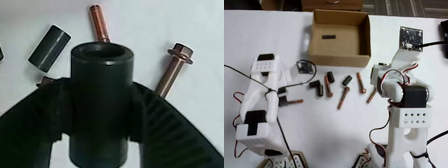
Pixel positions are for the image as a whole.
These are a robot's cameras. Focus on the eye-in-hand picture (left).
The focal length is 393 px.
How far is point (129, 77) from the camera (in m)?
0.13
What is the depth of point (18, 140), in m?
0.10
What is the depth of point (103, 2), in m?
0.31
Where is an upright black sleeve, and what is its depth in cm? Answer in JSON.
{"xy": [100, 88], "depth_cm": 12.8}
